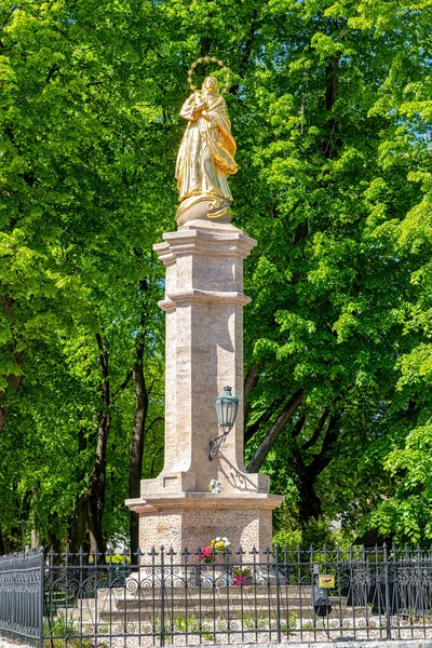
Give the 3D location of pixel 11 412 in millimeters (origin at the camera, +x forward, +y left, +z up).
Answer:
(23438, 4546, -1955)

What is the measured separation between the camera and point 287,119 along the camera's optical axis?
23.3 metres

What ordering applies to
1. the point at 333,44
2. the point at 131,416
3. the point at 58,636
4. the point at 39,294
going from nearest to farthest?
the point at 58,636 < the point at 39,294 < the point at 333,44 < the point at 131,416

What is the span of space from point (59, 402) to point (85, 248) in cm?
397

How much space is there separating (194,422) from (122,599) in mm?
3018

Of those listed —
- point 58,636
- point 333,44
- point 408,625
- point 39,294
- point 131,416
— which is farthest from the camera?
point 131,416

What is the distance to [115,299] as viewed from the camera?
24.3 m

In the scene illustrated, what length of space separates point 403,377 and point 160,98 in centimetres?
815

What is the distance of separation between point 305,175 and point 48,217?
5544mm

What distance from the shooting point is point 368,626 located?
12.6 metres

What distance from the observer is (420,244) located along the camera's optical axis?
2159 cm

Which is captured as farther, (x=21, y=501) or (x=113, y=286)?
(x=21, y=501)

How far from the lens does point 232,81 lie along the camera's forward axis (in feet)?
74.6

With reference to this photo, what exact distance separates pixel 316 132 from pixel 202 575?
11.9 meters

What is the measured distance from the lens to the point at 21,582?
39.2 feet

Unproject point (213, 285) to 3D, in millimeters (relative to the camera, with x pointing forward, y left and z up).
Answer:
(16438, 42, 597)

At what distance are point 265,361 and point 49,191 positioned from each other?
6087 mm

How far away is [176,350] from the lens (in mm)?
16219

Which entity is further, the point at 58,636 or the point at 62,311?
the point at 62,311

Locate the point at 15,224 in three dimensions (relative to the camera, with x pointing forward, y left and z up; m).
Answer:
(19.89, 3.78, 1.88)

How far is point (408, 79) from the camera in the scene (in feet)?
72.1

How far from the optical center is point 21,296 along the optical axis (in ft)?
62.3

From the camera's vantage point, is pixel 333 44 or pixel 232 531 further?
pixel 333 44
